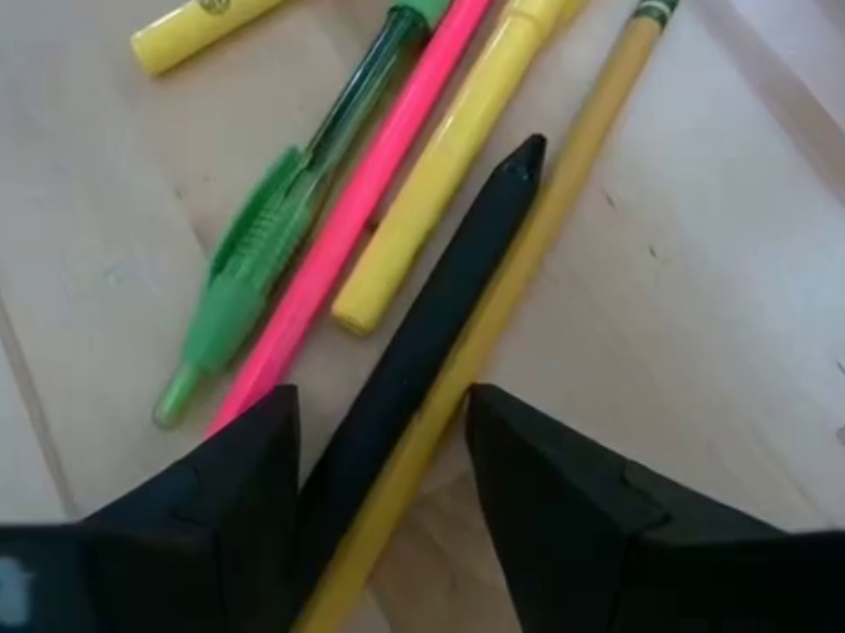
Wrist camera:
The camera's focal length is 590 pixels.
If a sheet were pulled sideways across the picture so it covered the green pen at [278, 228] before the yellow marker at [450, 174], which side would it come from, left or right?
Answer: Left
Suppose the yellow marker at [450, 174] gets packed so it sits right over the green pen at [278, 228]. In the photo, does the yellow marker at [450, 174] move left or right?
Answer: Left
